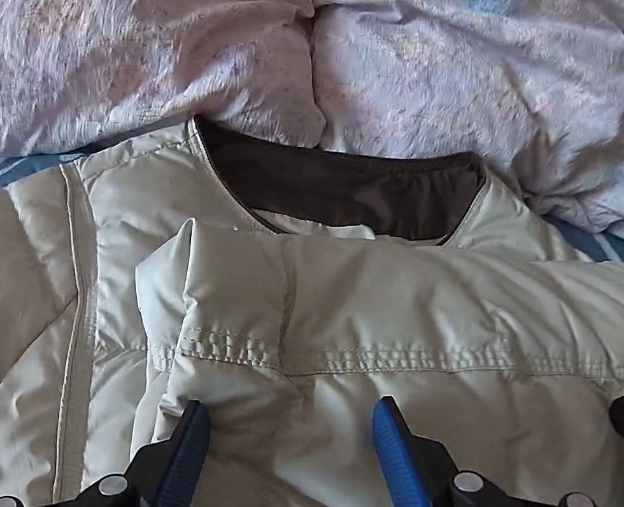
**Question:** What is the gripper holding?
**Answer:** Nothing

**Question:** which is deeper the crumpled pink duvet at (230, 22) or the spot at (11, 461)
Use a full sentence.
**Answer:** In this photo, of the crumpled pink duvet at (230, 22) and the spot at (11, 461), the more distant one is the crumpled pink duvet at (230, 22).

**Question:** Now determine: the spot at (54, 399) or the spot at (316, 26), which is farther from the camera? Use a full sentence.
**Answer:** Of the two, the spot at (54, 399) and the spot at (316, 26), the farther is the spot at (316, 26).

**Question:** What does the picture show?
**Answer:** A beige padded jacket with a dark brown inner collar lies in front of rumpled pale pink bedding, with two blue-padded gripper fingers over it.

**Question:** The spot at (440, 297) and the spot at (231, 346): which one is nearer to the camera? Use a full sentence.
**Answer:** Weighing the spot at (440, 297) against the spot at (231, 346) for camera distance, the nearer is the spot at (231, 346).

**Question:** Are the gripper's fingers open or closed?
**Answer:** Open, spread apart

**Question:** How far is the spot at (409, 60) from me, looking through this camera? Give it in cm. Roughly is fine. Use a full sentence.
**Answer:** The depth at the spot at (409, 60) is 27 centimeters.

